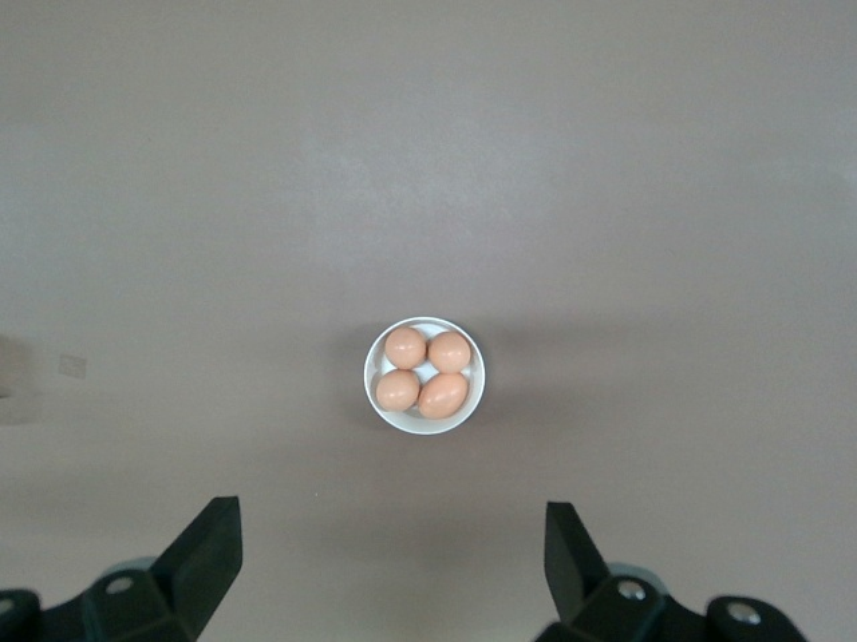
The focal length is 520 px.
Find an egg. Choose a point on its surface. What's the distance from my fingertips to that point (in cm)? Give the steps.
Where the fingertips would meet: at (397, 511), depth ≈ 16.4 cm
Egg: at (445, 393), depth ≈ 50.6 cm
Ahead = object depth − fingertip depth = 50.6 − 16.4 = 34.2 cm
Right of the fingertips ≈ 2.4 cm
Down from the fingertips ≈ 0.9 cm
Total distance = √(ahead² + right² + down²) = √(34.2² + 2.4² + 0.9²) = 34.3 cm
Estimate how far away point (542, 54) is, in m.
0.508
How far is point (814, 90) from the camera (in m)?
0.508
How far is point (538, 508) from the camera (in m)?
0.576
